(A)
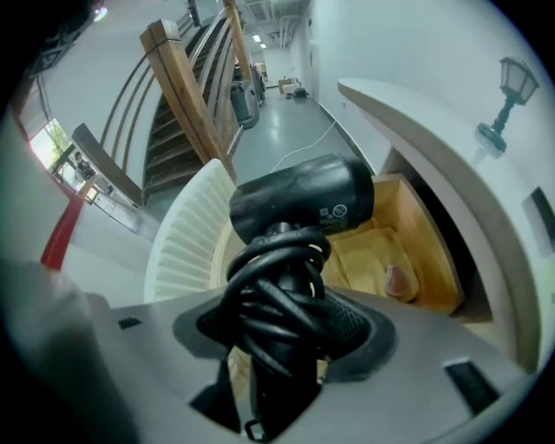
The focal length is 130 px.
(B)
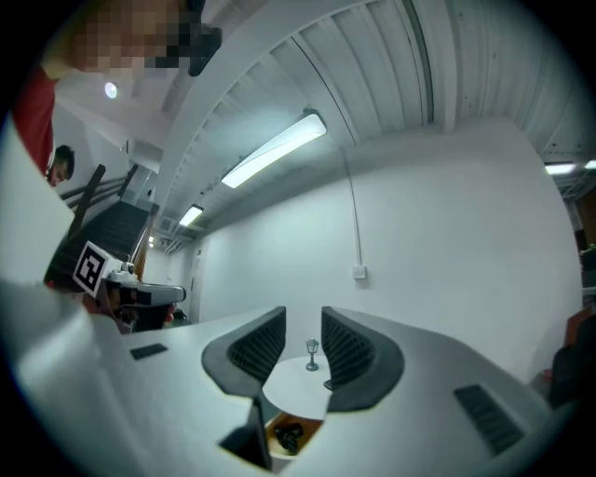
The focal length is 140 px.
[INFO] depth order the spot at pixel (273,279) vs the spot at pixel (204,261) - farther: the spot at pixel (204,261)
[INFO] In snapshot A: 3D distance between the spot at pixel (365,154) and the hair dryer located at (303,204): 122 cm
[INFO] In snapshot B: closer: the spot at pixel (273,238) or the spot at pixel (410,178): the spot at pixel (410,178)
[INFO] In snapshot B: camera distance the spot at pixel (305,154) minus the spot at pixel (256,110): 50 cm
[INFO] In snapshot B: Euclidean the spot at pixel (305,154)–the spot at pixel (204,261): 274 cm
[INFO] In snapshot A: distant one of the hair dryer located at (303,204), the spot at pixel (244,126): the spot at pixel (244,126)
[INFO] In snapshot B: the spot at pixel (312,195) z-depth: 142 cm
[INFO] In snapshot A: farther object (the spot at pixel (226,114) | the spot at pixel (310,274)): the spot at pixel (226,114)
